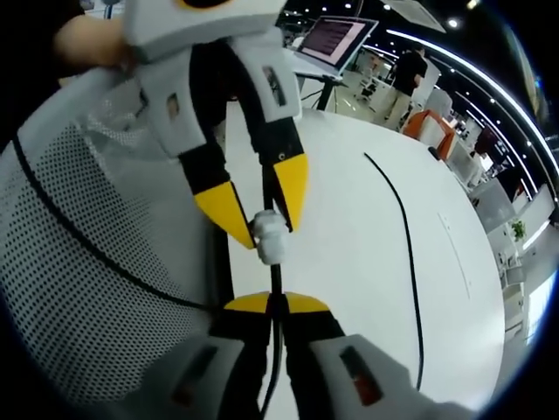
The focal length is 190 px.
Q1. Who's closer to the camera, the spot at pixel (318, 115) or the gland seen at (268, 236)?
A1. The gland seen at (268, 236)

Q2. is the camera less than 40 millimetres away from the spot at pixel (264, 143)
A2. No

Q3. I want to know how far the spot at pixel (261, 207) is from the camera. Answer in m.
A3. 0.275 metres

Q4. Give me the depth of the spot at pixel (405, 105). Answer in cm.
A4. 181.3 centimetres

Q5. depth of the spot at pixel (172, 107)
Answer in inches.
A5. 2.8 inches

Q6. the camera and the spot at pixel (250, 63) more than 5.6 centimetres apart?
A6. Yes

